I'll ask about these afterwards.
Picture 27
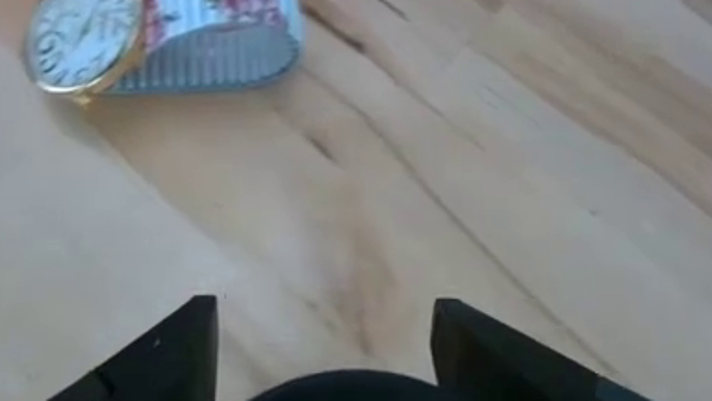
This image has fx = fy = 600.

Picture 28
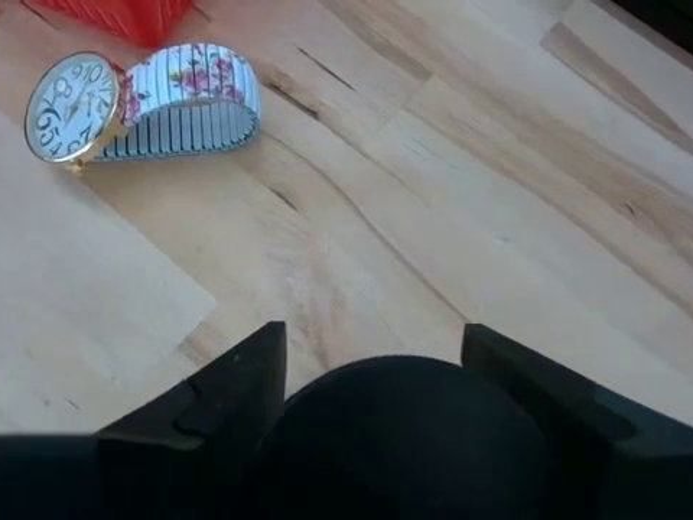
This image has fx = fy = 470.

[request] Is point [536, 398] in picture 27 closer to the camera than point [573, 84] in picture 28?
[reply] yes
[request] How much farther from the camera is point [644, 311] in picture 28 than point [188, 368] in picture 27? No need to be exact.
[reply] 11 centimeters
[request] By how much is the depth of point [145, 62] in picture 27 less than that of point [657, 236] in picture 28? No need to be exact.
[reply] 3 centimeters
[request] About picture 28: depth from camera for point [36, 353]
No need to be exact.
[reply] 15 centimeters
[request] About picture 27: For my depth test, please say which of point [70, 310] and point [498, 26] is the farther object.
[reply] point [498, 26]
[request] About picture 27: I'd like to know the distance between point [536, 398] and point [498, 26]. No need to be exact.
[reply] 17 centimeters
